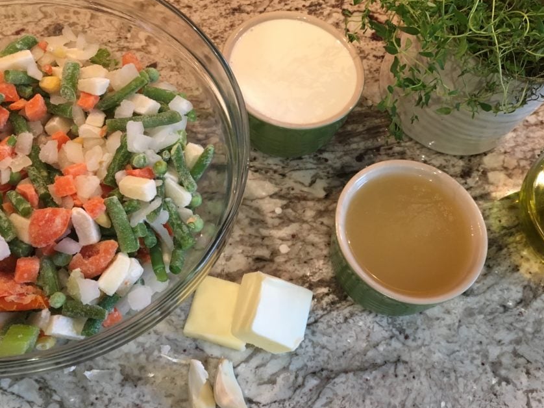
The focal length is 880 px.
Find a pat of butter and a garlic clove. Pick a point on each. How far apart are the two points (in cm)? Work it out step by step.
Pat of butter: at (271, 313), depth ≈ 50.2 cm
Garlic clove: at (200, 393), depth ≈ 49.4 cm
Difference in the image plane ≈ 5.8 cm
Depth difference = 50.2 − 49.4 = 0.8 cm
Distance = √(difference in the image plane² + depth difference²) = √(5.8² + 0.8²) = 5.9 cm
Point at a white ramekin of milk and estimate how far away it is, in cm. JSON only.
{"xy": [294, 80], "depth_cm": 55.0}
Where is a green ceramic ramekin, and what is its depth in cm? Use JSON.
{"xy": [366, 281], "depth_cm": 49.4}
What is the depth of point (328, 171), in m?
0.58
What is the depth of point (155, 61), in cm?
55.5
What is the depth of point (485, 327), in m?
0.55
